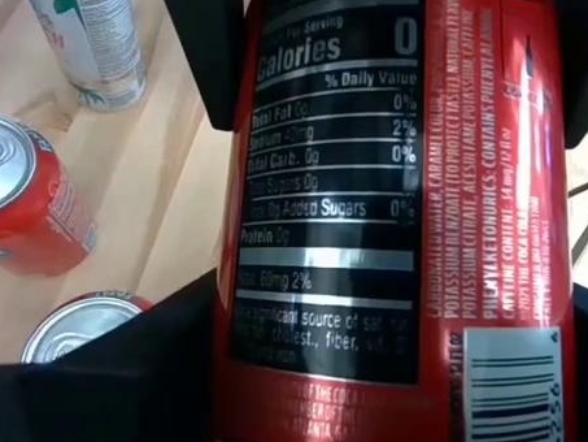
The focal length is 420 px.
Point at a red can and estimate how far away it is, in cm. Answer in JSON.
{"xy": [395, 308], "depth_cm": 5.9}
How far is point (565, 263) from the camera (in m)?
0.070
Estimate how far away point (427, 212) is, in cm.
6.1
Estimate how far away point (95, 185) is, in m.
0.319
